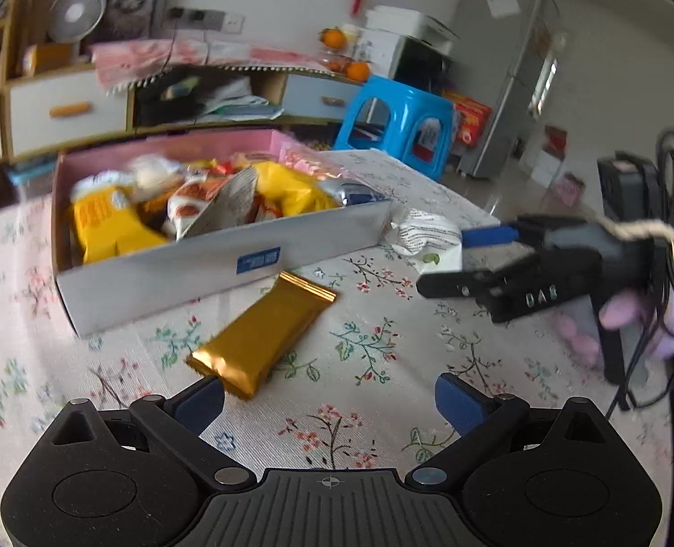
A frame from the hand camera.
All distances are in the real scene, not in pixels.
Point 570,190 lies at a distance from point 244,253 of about 364.9 cm.
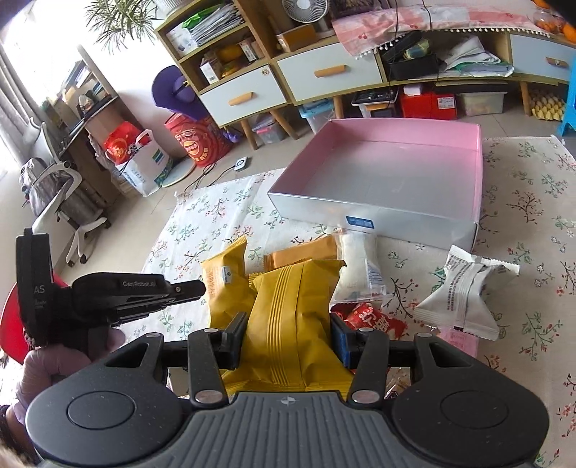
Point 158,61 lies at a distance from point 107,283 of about 155.3 cm.
